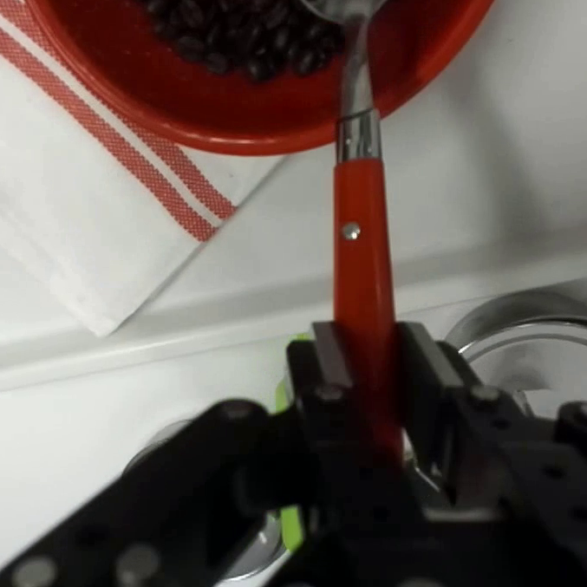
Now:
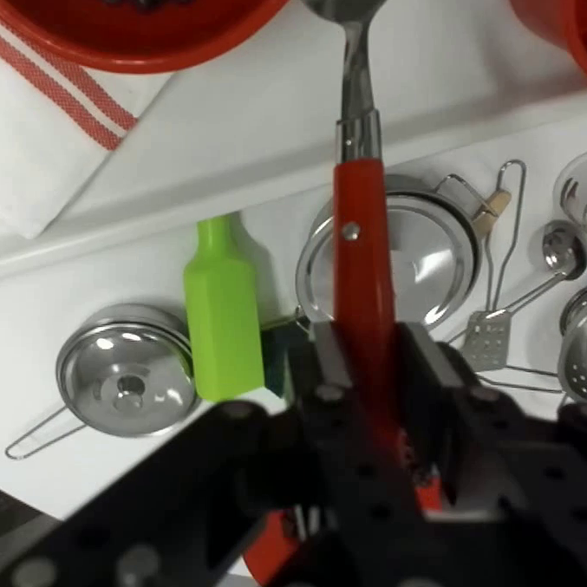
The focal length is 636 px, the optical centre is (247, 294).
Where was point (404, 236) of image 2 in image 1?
[559, 371]
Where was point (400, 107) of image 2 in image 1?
[566, 209]
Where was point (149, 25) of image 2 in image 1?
[261, 99]
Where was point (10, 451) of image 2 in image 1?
hidden
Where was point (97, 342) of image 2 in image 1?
hidden
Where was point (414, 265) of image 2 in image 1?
hidden
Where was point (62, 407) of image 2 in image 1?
hidden
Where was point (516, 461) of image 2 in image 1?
on the gripper
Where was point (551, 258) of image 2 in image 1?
out of view
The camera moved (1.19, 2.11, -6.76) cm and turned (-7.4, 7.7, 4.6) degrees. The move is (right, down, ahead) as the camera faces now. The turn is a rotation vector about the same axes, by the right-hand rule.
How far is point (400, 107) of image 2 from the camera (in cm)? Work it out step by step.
Match in image 1: (566, 209)
Lens distortion: small
Corrected for the turn = (566, 209) rotated by (7.4, -7.7, -4.6) degrees = (462, 109)
Shift in x = 462 - 400 = 62 px
Pixels from centre = 462 - 247 = 215 px
Depth = (focal length * move right - pixels from centre * move ahead) / shift = (636 * 1.19 - 215 * (-6.76)) / 62 = (756.84 - (-1453.4)) / 62 = 2210.24 / 62 = 35.6 cm
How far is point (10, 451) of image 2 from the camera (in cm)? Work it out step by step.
Match in image 1: hidden, so can't triangulate
Depth by eye ~ 50.5 cm
